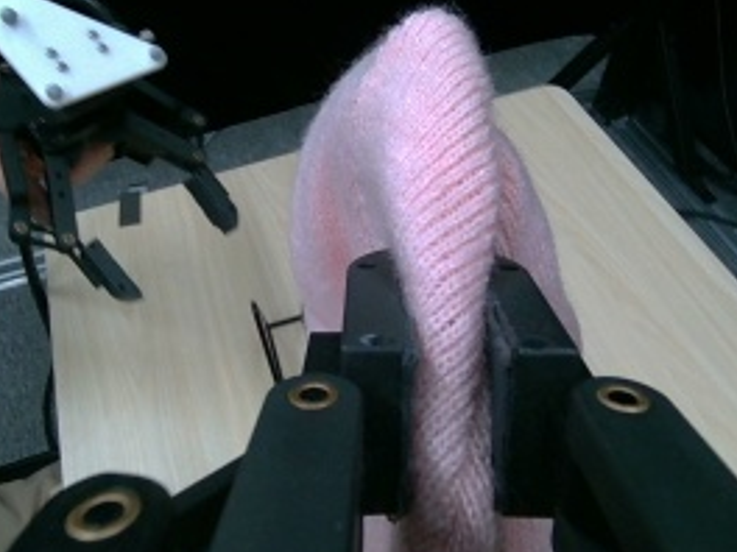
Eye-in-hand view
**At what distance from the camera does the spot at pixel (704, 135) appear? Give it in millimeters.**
around 1529 millimetres

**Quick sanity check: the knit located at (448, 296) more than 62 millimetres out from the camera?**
yes

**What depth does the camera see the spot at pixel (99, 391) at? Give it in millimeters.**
around 500 millimetres

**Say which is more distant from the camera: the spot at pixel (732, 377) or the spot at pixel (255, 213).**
the spot at pixel (255, 213)

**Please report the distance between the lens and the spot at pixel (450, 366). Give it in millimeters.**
around 83 millimetres

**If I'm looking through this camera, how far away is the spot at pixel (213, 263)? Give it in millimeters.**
around 570 millimetres

